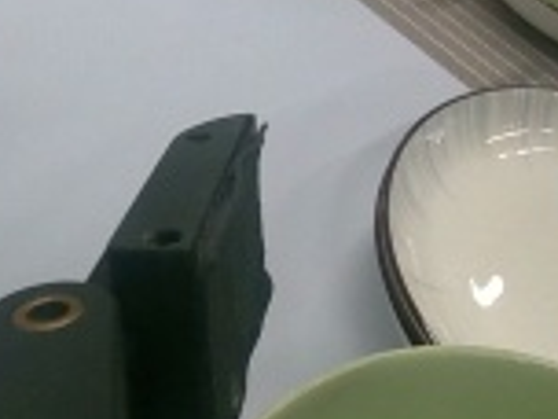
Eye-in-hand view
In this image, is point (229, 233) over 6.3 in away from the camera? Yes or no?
no
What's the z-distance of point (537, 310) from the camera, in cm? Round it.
Somewhere near 27 cm.
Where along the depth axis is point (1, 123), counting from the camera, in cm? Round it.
Close to 30 cm.
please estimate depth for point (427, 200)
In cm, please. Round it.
Maybe 28 cm.
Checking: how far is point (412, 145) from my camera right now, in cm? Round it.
I'd estimate 28 cm.
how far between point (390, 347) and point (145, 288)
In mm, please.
The distance is about 197 mm.
